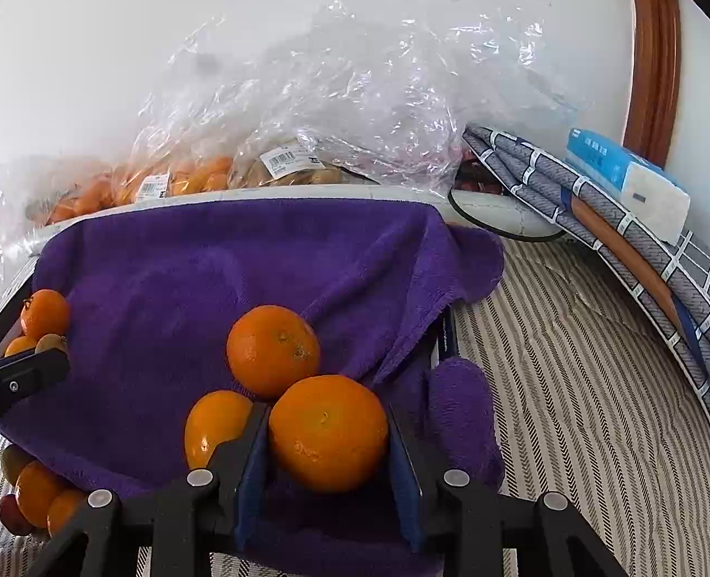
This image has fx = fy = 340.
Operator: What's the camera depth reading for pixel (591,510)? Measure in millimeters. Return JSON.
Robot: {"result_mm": 100}
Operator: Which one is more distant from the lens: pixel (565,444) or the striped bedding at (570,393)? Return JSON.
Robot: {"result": "striped bedding at (570,393)"}
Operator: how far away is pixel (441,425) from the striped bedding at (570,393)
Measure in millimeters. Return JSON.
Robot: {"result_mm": 90}
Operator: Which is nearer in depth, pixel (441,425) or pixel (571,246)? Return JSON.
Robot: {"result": "pixel (441,425)"}
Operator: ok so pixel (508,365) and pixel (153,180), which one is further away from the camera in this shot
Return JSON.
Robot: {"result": "pixel (153,180)"}
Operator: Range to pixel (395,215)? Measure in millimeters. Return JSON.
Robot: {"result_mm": 220}
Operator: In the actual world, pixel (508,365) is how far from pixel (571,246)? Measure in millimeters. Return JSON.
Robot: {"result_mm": 163}
